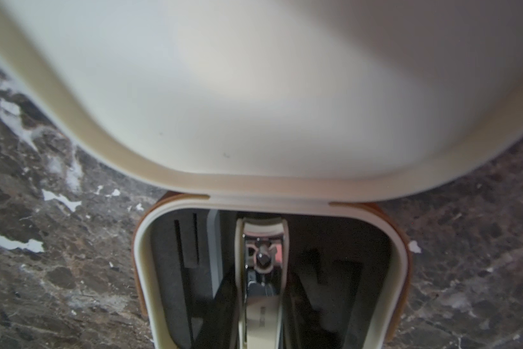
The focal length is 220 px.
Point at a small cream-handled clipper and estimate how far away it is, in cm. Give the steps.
Pixel: (261, 237)
Edge pixels: (236, 283), (285, 283)
Size in the image = 285 - 236 = 49 px
Actual size ≈ 1.8 cm
Distance from the camera = focal length * actual size / size in the image = 220 * 1.8 / 49 = 8.1 cm
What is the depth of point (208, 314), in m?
0.07
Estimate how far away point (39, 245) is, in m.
0.12
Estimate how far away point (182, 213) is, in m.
0.08
